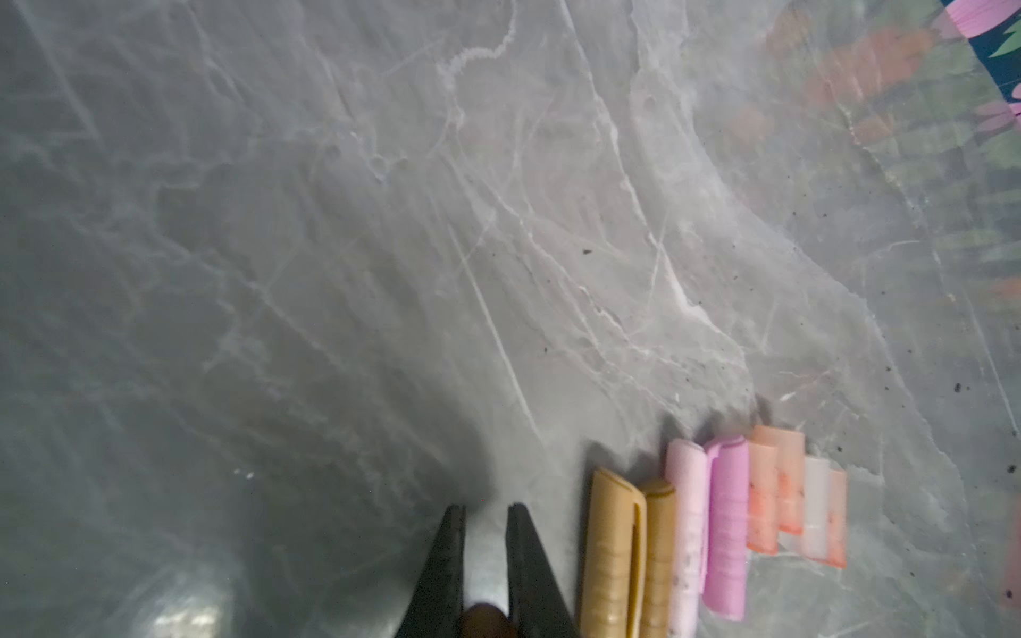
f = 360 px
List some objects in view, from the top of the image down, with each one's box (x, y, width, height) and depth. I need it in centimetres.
- pink plastic clip: [702, 436, 48, 184]; 12.3 cm
- pink plastic clip: [665, 439, 44, 199]; 12.0 cm
- yellow plastic clip: [640, 479, 37, 159]; 11.5 cm

